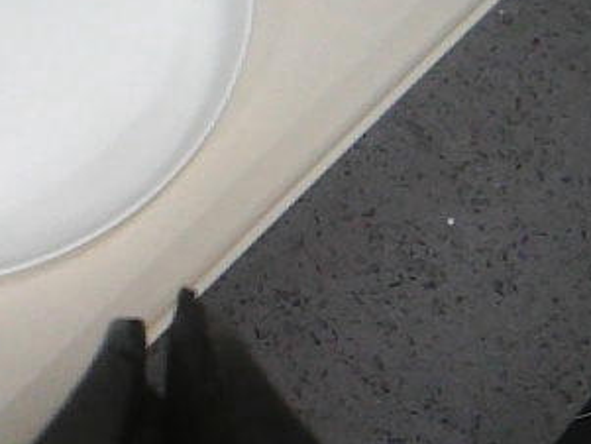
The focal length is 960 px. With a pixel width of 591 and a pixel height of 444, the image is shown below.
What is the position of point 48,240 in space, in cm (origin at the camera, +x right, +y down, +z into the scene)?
(-6.9, 0.5, 26.5)

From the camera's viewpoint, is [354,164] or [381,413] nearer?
[381,413]

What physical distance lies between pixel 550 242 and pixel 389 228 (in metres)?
0.046

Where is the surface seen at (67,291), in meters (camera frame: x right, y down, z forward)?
(-0.064, 0.020, 0.269)

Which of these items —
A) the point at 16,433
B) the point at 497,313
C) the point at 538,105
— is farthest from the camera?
the point at 538,105

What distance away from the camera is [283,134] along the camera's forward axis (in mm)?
290

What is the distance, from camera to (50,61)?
11.38 inches

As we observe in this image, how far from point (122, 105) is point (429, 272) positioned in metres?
0.103

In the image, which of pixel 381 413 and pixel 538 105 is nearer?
pixel 381 413

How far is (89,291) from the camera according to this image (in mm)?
270

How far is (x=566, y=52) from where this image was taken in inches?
12.20

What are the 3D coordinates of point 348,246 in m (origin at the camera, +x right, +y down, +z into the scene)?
(0.015, 0.007, 0.284)

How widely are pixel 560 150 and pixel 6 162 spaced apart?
16.5cm

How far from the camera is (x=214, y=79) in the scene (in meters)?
0.285

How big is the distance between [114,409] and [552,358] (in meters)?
0.205

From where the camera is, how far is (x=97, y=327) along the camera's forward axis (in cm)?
26.7

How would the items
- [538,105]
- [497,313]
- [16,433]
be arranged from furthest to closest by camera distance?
[538,105]
[497,313]
[16,433]

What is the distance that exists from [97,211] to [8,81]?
53 mm

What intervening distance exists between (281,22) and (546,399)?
134mm

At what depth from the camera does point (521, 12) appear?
12.32 inches

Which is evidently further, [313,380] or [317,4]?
[317,4]

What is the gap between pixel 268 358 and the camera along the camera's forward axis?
0.271 metres

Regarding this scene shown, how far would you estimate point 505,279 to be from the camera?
0.935 feet
